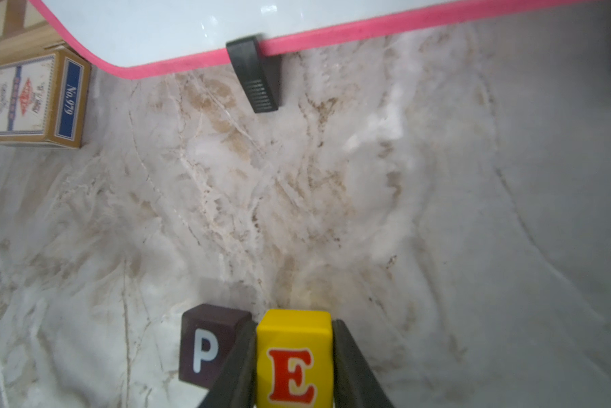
Compared with the fingertips, the small card box located at (x=34, y=99) sits off to the side by 18.5 cm left.
The gripper's remaining advance to be level with the small card box located at (x=34, y=99) is 10.9 cm.
Looking through the wrist camera, the vertical separation between the gripper's forward line and the small card box located at (x=34, y=99) is 7.7 cm up.
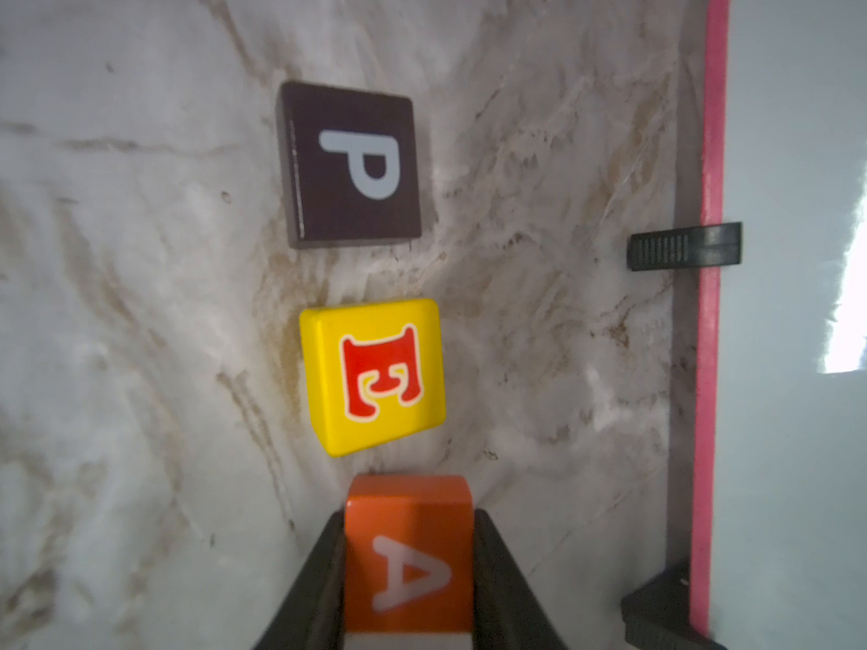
Compared with the fingertips, the pink-framed whiteboard located at (x=825, y=394) sits off to the side by 13.2 cm right.
The gripper's remaining advance to be level with the pink-framed whiteboard located at (x=825, y=394) is 3.3 cm.
Looking through the wrist camera, the vertical separation between the gripper's forward line and the pink-framed whiteboard located at (x=825, y=394) is 1.7 cm up.
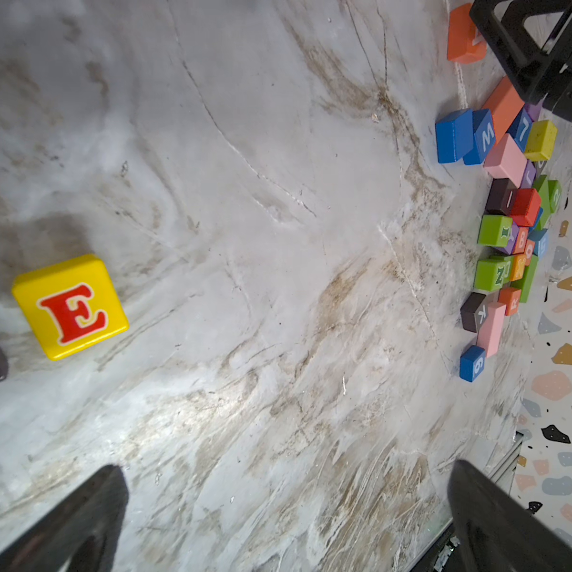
Compared with the fingertips, the orange-red block located at (x=510, y=299) sits off to the side by 27.2 cm right.
The gripper's remaining advance to be level with the orange-red block located at (x=510, y=299) is 28.7 cm.
